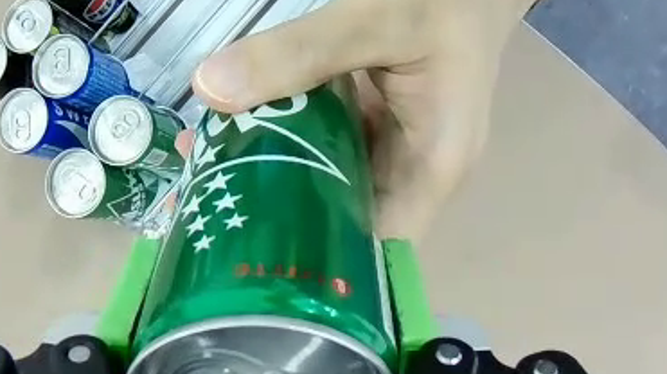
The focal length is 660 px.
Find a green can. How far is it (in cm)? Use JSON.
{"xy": [263, 369], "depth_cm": 10.4}
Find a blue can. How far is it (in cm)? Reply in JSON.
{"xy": [38, 126], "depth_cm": 48.5}
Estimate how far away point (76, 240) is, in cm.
61.2
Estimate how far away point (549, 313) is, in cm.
49.1
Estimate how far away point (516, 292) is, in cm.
50.2
